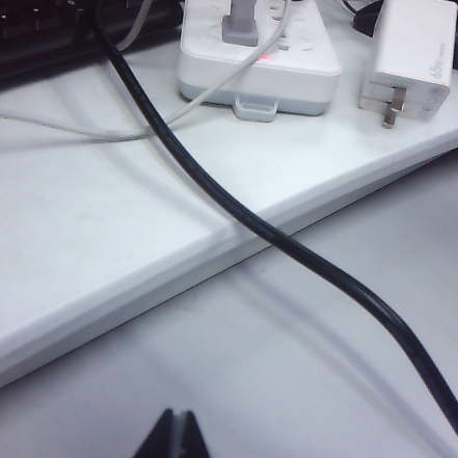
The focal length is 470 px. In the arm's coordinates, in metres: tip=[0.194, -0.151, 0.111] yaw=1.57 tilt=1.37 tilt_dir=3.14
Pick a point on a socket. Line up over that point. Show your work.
Socket: pixel (263, 70)
Where the gripper would land: below the image
Gap right in the image ≈ 0.027 m
Gap up in the image ≈ 0.201 m
Image right, in the arm's axes = (cos(yaw), sin(yaw)) = (cos(1.57), sin(1.57)) = (0.001, 1.000)
Image up, in the arm's axes = (-sin(yaw), cos(yaw)) = (-1.000, 0.001)
Move = gap right · image right + gap up · image up = 0.027 · (0.001, 1.000) + 0.201 · (-1.000, 0.001) = (-0.201, 0.027) m
New position = tip + move = (0.194, -0.151) + (-0.201, 0.027) = (-0.007, -0.124) m
Length of the move = √((-0.201)² + 0.027²) = 0.203 m
Lined up before moving (within 0.02 m)? 0.203 ≥ 0.02, so no
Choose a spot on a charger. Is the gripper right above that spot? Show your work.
Charger: pixel (413, 44)
Where the gripper would land: below the image
Gap right in the image ≈ 0.113 m
Gap up in the image ≈ 0.228 m
Image right, in the arm's axes = (cos(yaw), sin(yaw)) = (cos(1.57), sin(1.57)) = (0.001, 1.000)
Image up, in the arm's axes = (-sin(yaw), cos(yaw)) = (-1.000, 0.001)
Move = gap right · image right + gap up · image up = 0.113 · (0.001, 1.000) + 0.228 · (-1.000, 0.001) = (-0.228, 0.113) m
New position = tip + move = (0.194, -0.151) + (-0.228, 0.113) = (-0.034, -0.038) m
Length of the move = √((-0.228)² + 0.113²) = 0.254 m
Lined up (within 0.02 m)? 0.254 ≥ 0.02, so no
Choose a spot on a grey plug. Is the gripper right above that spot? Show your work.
Grey plug: pixel (239, 19)
Where the gripper would land: below the image
Gap right in the image ≈ 0.013 m
Gap up in the image ≈ 0.223 m
Image right, in the arm's axes = (cos(yaw), sin(yaw)) = (cos(1.57), sin(1.57)) = (0.001, 1.000)
Image up, in the arm's axes = (-sin(yaw), cos(yaw)) = (-1.000, 0.001)
Move = gap right · image right + gap up · image up = 0.013 · (0.001, 1.000) + 0.223 · (-1.000, 0.001) = (-0.223, 0.013) m
New position = tip + move = (0.194, -0.151) + (-0.223, 0.013) = (-0.029, -0.138) m
Length of the move = √((-0.223)² + 0.013²) = 0.223 m
Lined up (within 0.02 m)? 0.223 ≥ 0.02, so no
